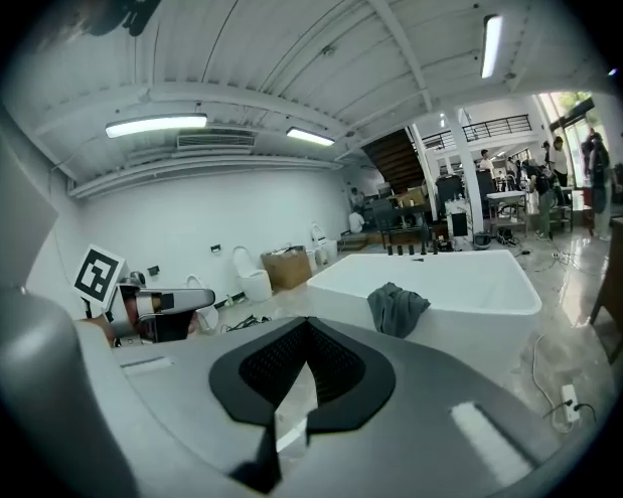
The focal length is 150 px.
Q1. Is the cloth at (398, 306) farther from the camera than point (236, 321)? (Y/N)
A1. N.

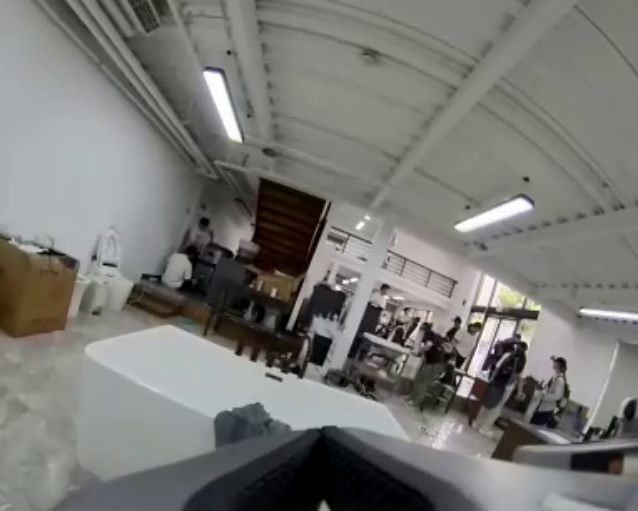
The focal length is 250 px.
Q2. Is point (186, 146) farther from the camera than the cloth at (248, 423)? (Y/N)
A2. Y.

